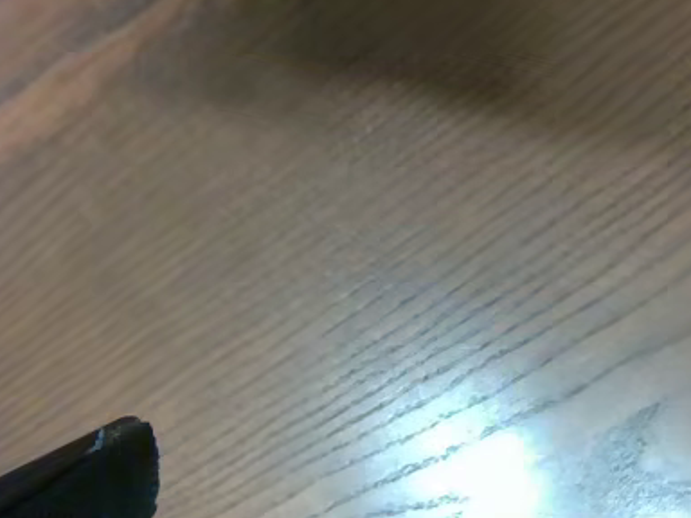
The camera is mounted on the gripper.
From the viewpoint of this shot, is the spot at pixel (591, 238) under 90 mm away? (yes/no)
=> No.
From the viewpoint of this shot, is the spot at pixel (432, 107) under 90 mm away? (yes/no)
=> No.
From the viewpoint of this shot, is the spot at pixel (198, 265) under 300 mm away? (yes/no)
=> Yes.
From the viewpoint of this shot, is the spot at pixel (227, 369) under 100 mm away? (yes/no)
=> No.
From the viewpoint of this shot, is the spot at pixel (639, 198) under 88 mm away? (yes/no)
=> No.
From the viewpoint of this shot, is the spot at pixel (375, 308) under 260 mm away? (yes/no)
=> Yes.
